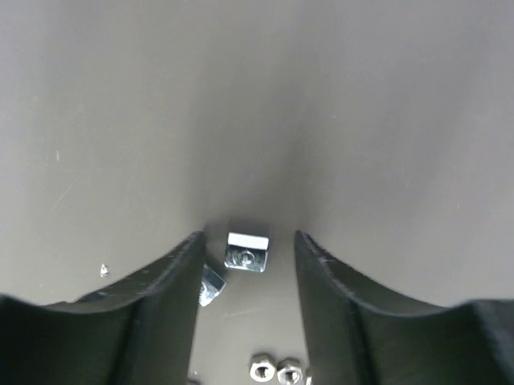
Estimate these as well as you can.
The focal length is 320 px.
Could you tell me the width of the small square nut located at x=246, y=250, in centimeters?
Around 2.0 cm across.
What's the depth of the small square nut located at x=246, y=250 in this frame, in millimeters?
The camera is 153 mm from the small square nut located at x=246, y=250.
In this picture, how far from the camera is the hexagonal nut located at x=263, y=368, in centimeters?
Depth: 17.7 cm.
